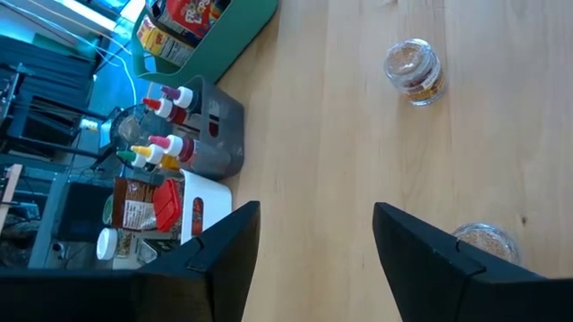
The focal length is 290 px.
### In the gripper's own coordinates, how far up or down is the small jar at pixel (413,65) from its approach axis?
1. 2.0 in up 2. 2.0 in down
1

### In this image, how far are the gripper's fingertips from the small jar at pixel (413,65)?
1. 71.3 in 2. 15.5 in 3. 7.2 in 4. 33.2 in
3

